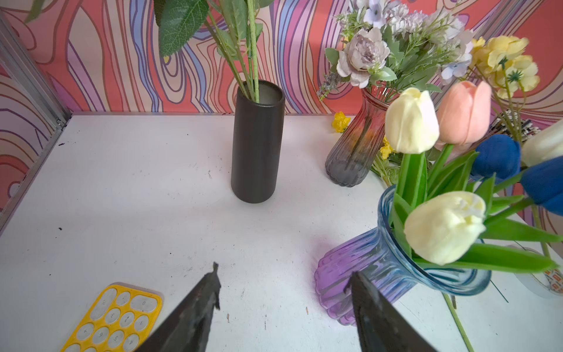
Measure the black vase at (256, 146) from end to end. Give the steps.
Physical size ≈ 21.0 cm
Endpoints: (251, 203), (262, 80)
Apparent size = √((262 − 251)² + (203 − 80)²) = 123 px
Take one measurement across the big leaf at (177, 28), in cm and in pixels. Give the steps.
Physical size ≈ 3.1 cm
Endpoints: (159, 28), (199, 28)
Apparent size = 199 − 159 = 40 px
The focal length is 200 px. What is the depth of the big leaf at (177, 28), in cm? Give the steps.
Distance = focal length × physical size ÷ apparent size = 200 × 3.1 ÷ 40 = 15.5 cm
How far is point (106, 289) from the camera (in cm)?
28.0
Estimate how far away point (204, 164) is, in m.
0.453
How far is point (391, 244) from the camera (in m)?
0.167
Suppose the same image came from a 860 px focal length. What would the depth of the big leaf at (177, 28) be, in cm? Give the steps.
Distance = focal length × physical size ÷ apparent size = 860 × 3.1 ÷ 40 = 66.7 cm
